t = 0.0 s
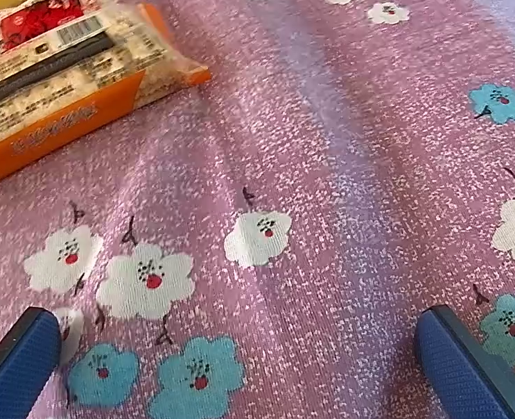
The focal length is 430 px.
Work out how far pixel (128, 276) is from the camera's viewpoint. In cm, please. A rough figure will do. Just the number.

12

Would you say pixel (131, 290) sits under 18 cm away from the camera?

yes

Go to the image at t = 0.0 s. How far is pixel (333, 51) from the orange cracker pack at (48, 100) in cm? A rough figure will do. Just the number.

11

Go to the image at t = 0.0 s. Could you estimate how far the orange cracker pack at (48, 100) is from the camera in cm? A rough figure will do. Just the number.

14

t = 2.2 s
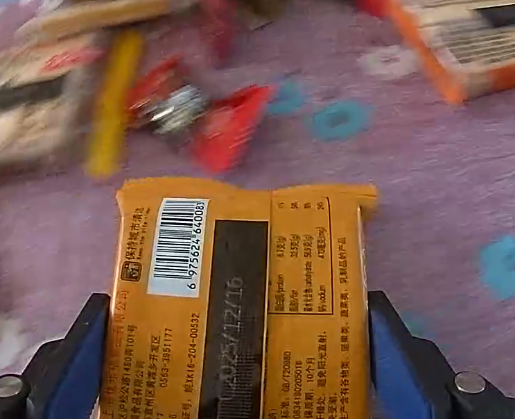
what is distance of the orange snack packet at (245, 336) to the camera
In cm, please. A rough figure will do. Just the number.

10

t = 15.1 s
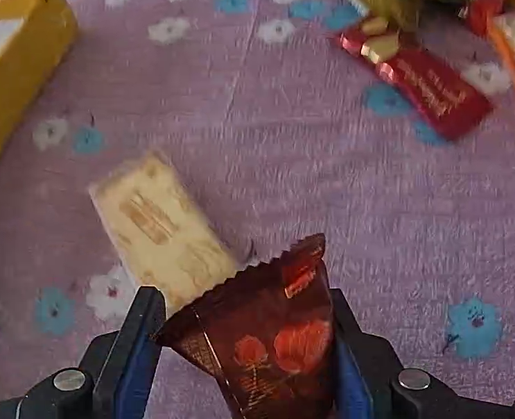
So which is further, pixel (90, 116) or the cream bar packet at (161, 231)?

pixel (90, 116)

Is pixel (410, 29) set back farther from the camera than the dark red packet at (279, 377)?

yes

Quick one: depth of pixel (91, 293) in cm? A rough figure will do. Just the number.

17

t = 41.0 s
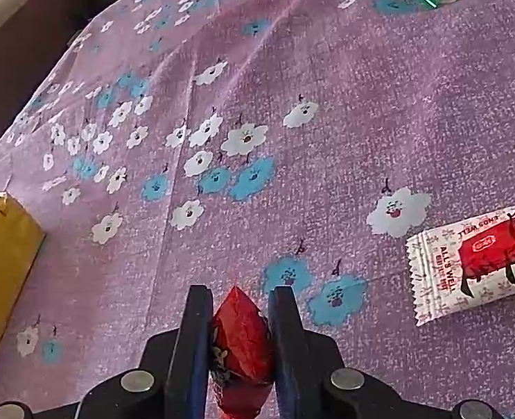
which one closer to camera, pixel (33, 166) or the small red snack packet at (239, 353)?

small red snack packet at (239, 353)

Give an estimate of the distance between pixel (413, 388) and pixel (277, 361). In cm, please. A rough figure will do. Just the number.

6

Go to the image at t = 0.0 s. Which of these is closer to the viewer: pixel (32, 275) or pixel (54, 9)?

pixel (32, 275)

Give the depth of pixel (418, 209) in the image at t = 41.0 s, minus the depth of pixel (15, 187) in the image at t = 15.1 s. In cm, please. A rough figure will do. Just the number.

-5

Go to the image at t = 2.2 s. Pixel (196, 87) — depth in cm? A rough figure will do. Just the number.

17

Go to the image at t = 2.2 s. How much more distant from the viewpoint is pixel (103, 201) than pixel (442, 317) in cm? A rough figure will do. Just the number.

3

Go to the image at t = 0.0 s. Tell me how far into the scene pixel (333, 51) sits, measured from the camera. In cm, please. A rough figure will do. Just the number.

17

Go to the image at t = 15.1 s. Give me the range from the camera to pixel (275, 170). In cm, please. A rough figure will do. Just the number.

18

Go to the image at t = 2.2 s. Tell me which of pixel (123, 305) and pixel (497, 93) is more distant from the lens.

pixel (497, 93)

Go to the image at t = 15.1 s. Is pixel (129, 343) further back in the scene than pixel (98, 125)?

no

